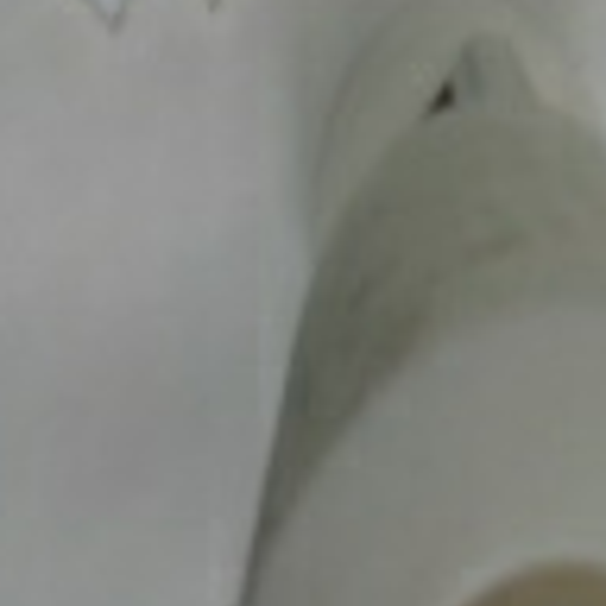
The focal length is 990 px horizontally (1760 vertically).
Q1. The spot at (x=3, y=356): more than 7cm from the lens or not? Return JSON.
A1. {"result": true}

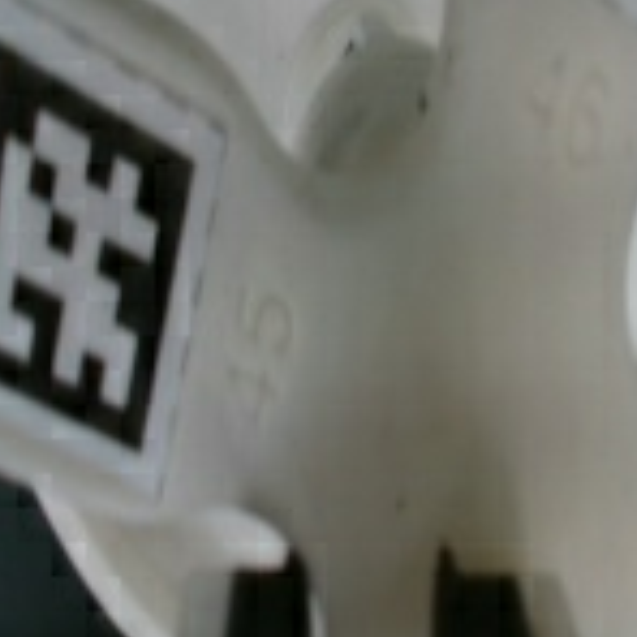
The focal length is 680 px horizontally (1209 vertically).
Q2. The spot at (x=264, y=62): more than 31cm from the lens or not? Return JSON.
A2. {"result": false}

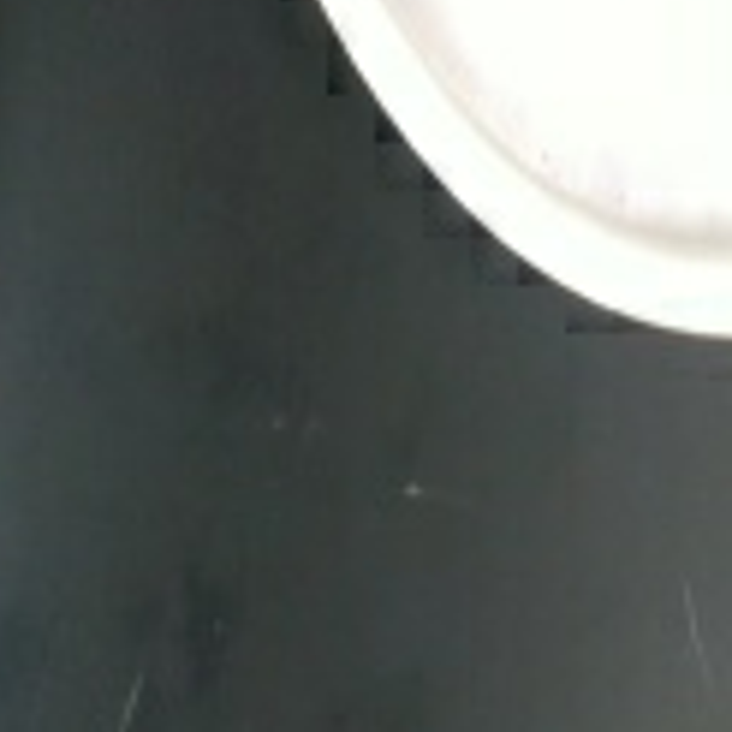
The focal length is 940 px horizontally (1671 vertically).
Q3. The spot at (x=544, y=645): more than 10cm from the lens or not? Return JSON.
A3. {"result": true}

